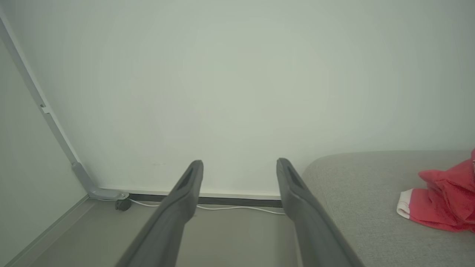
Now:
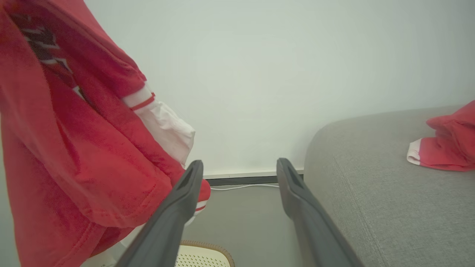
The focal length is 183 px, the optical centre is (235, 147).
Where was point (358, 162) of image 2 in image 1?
[348, 207]
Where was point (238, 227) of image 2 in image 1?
[223, 252]
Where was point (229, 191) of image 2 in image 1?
[217, 211]
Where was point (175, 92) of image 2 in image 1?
[172, 108]
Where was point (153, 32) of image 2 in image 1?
[155, 48]
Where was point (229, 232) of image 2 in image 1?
[212, 257]
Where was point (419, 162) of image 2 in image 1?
[409, 216]
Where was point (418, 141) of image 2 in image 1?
[409, 191]
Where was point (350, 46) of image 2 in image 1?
[348, 82]
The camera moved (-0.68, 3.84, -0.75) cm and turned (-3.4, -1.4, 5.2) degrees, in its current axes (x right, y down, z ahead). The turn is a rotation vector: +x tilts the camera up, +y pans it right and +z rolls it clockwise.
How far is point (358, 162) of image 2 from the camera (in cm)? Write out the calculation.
Same point in image 1: (348, 207)
Lens distortion: small
Without the rotation = (348, 207) rotated by (3.4, 1.4, -5.2) degrees = (357, 185)
Disparity in y = 185 - 162 = 23 px
Pixels from centre = 185 - 147 = 38 px
Depth = (focal length · move down - pixels from centre · move ahead) / disparity = (183 · 3.84 - 38 · (-0.75)) / 23 = (702.72 - (-28.5)) / 23 = 731.22 / 23 = 31.8 cm
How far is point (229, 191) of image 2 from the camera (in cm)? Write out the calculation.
Same point in image 1: (217, 211)
Lens distortion: small
Without the rotation = (217, 211) rotated by (3.4, 1.4, -5.2) degrees = (227, 200)
Disparity in y = 200 - 191 = 9 px, too small to triangulate
Depth ≈ 81.5 cm
